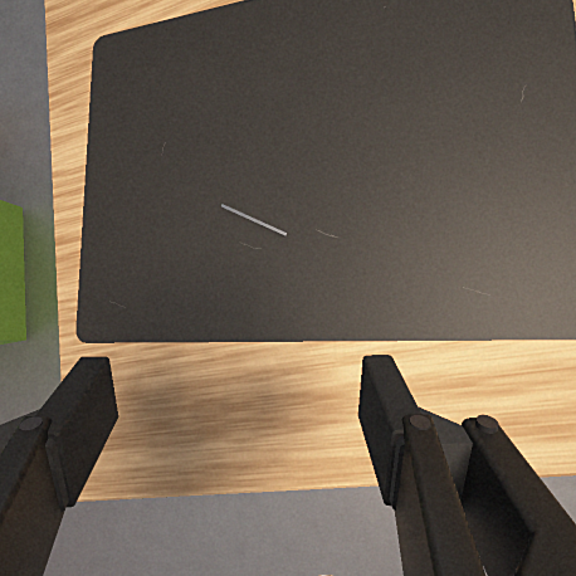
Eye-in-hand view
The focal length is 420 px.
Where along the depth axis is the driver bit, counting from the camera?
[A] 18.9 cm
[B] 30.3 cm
B
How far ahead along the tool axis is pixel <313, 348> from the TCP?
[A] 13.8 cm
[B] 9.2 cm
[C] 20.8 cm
A
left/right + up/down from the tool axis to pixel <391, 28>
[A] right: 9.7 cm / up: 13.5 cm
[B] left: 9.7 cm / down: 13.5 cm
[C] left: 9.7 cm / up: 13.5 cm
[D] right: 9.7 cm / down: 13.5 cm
A
